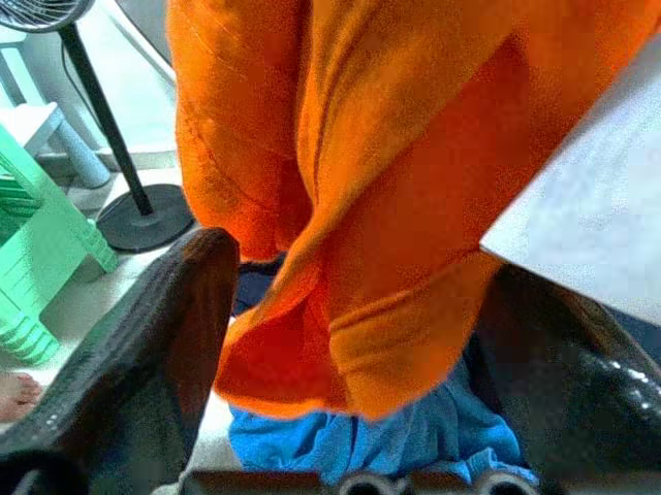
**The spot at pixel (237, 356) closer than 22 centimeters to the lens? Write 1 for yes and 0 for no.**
1

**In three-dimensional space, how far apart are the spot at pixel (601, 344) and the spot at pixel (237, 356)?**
about 8.4 centimeters

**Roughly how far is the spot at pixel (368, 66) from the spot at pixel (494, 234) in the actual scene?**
about 3.5 centimeters

